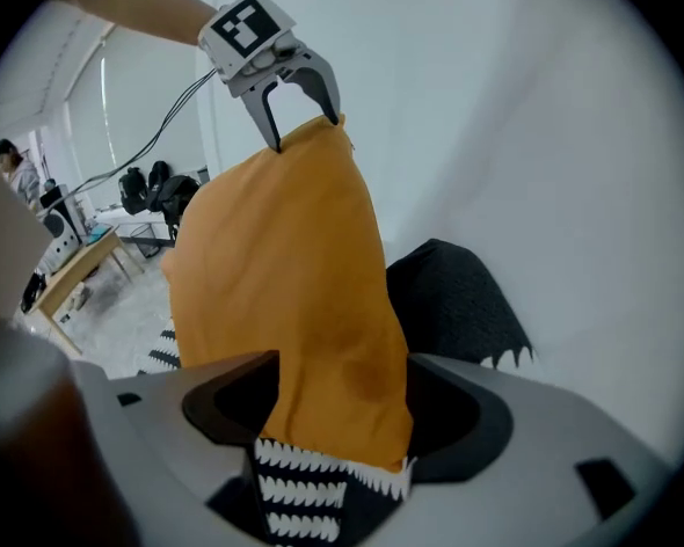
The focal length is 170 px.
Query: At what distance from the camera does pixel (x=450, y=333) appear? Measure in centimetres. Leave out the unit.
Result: 15.2
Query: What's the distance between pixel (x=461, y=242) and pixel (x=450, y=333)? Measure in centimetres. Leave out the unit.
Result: 14.7
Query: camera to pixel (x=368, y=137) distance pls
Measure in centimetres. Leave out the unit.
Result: 60.7
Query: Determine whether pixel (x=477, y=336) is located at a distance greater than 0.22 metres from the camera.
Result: No.
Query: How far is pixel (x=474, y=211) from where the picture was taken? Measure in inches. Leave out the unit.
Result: 8.1
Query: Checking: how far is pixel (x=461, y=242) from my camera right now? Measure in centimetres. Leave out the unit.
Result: 23.0
